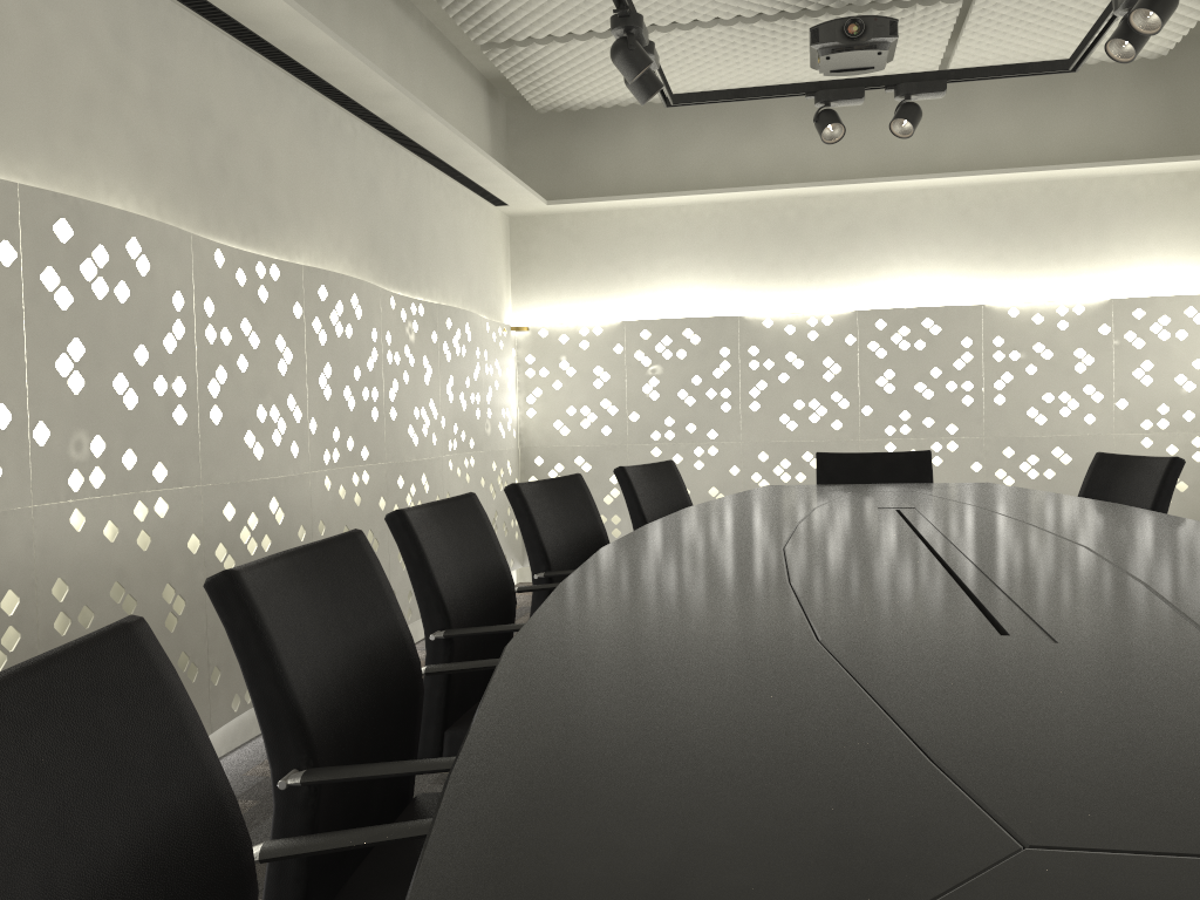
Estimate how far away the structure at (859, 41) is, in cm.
405.6
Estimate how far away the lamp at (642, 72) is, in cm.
325.8
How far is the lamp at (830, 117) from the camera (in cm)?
376.4
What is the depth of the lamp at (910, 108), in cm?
371.6
